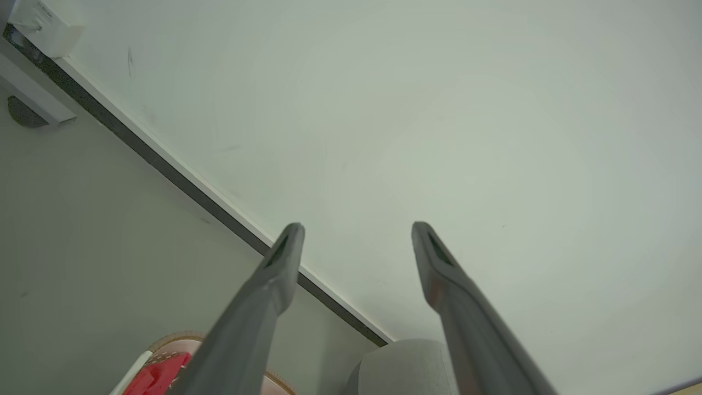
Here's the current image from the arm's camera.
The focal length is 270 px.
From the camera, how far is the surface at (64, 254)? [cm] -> 42.4
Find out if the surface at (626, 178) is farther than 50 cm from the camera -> yes
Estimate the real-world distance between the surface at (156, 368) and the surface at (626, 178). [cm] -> 103.5
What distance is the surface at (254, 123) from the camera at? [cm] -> 60.0
